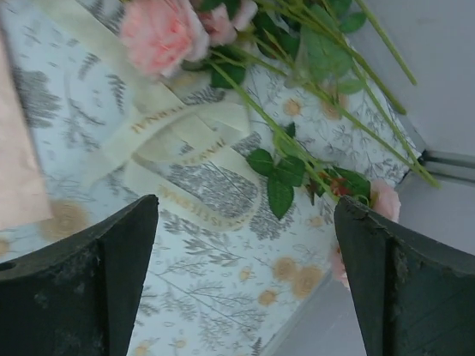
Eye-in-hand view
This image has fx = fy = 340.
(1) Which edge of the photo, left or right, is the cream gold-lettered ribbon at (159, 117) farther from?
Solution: right
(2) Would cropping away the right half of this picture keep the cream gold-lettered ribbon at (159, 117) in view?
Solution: yes
